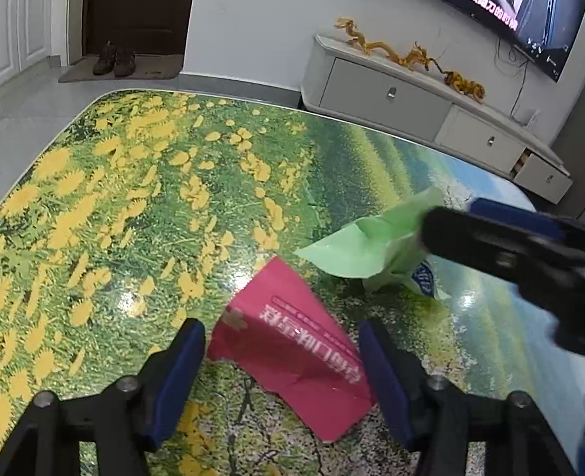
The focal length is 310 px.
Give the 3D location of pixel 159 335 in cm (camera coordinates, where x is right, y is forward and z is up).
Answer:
(-6.0, 12.4, -4.4)

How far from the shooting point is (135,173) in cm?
19.0

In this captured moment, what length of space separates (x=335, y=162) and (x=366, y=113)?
1.090m

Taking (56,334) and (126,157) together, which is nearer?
(56,334)

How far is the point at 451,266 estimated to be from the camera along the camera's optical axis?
0.206 m

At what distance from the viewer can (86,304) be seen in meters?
0.122

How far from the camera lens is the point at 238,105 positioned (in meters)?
0.292

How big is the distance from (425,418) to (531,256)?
0.190 feet

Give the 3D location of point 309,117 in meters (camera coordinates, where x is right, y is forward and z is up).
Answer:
(0.019, 0.311, 0.130)

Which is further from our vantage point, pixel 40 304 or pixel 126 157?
pixel 126 157

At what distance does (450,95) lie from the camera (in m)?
1.122

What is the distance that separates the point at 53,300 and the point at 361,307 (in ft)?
0.537

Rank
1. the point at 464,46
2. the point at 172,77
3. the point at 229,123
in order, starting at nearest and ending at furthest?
the point at 229,123
the point at 464,46
the point at 172,77

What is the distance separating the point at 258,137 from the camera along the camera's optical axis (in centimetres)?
25.6

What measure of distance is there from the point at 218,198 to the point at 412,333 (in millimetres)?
145

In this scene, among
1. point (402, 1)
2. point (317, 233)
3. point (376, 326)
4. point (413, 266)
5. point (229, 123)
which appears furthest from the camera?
point (402, 1)

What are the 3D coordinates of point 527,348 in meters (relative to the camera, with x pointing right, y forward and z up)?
(0.179, 0.170, -0.082)

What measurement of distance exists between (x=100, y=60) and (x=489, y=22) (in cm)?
212.7

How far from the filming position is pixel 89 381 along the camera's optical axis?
9.9 cm

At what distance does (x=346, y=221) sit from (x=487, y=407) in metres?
0.157

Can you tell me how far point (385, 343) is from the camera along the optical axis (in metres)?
0.093

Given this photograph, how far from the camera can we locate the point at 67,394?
9.1 cm

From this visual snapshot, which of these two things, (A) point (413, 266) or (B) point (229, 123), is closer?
(A) point (413, 266)
